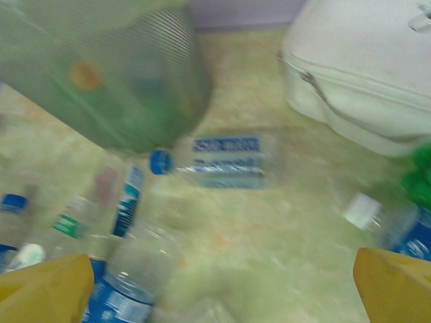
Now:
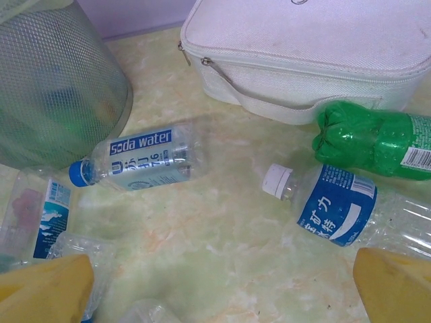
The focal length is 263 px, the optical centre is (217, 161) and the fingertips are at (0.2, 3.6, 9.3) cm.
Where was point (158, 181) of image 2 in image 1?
[234, 184]
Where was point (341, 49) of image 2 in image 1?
out of view
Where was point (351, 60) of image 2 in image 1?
out of view
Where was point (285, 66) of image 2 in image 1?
[396, 97]
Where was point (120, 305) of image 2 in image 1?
[179, 296]
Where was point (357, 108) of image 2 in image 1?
out of view
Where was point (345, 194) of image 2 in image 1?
out of view
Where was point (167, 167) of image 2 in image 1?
[248, 174]
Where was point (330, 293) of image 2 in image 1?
out of view
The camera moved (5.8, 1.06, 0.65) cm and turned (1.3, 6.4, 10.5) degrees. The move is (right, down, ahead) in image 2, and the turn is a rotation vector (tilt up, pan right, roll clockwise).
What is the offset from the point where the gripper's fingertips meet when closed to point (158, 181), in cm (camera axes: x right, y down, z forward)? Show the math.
Same point in image 1: (234, 184)
Lens distortion: small
Without the rotation = (234, 184) rotated by (-1.3, -6.4, -10.5) degrees = (209, 189)
Parallax in x = 209 − 158 = 51 px
Pixels from centre = 209 − 217 = -8 px
Depth = (focal length × move right − pixels from centre × move ahead) / parallax = (263 × 5.8 − (-8) × 0.65) / 51 = (1525.4 − (-5.2)) / 51 = 1530.6 / 51 = 30.0 cm
Right of the camera = (x − centre x) × depth / focal length = (158 − 217) × 30.0 / 263 = -6.7 cm
Down from the camera = (y − centre y) × depth / focal length = (181 − 161) × 30.0 / 263 = 2.3 cm
From the fingertips = (right, down, depth) − fingertips = (-6.7, 2.3, 30.0) − (0.2, 3.6, 9.3) = (-6.9, -1.3, 20.7) cm
Is that point where the fingertips would close? no
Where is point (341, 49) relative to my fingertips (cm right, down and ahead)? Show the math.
Same point in image 1: out of view, so can't triangulate
Depth by eye ≈ 23.2 cm
Right of the camera ≈ 11.0 cm
Down from the camera ≈ -10.1 cm
From the fingertips = (right, down, depth) − fingertips = (11.0, -10.1, 23.2) − (0.2, 3.6, 9.3) = (10.8, -13.7, 13.9) cm
Is that point where the fingertips would close? no
